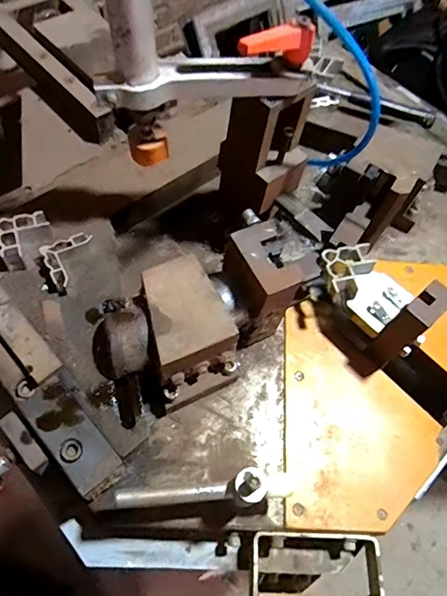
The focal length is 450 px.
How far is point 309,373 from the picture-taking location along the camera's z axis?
52.4 centimetres

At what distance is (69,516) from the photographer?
1.516 ft

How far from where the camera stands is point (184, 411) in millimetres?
489

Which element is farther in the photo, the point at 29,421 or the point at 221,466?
the point at 221,466

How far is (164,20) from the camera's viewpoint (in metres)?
1.357

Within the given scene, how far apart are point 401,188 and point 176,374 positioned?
1.083 ft

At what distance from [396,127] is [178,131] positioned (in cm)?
30.8

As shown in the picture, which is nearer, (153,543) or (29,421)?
(29,421)

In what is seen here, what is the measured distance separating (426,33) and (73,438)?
152.6cm

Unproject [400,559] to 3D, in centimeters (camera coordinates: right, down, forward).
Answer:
(49.2, 72.7, 124.2)

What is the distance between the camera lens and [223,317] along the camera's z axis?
1.449ft

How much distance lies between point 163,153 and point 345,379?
327 mm

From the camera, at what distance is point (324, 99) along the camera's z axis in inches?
26.43

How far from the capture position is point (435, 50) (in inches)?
51.36

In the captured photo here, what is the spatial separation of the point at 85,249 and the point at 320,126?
39.1 centimetres

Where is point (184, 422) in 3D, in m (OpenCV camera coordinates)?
(-0.042, 0.134, 0.483)

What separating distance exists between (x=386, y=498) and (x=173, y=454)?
225 mm

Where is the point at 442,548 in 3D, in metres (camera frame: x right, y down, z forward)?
(0.609, 0.695, 1.240)

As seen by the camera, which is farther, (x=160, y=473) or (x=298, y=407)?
(x=298, y=407)

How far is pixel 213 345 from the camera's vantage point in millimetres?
434

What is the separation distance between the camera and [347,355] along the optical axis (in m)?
0.539
